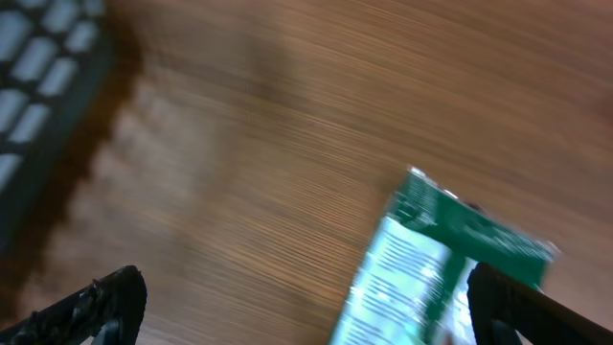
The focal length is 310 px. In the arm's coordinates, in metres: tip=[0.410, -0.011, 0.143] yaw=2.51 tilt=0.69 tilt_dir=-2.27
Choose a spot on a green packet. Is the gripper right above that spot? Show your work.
Green packet: pixel (405, 308)
Going straight down, the gripper lands at: (294, 261)
Error right in the image ~ 0.084 m
Error up in the image ~ -0.033 m
Image right, in the arm's axes = (cos(yaw), sin(yaw)) = (cos(2.51), sin(2.51)) = (-0.807, 0.590)
Image up, in the arm's axes = (-sin(yaw), cos(yaw)) = (-0.590, -0.807)
Move = error right * image right + error up * image up = 0.084 * (-0.807, 0.590) + (-0.033) * (-0.590, -0.807) = (-0.048, 0.076) m
New position = tip + move = (0.410, -0.011) + (-0.048, 0.076) = (0.362, 0.065) m
Length of the move = sqrt((-0.048)**2 + 0.076**2) = 0.090 m
Lined up (within 0.02 m)? 0.090 >= 0.02, so no
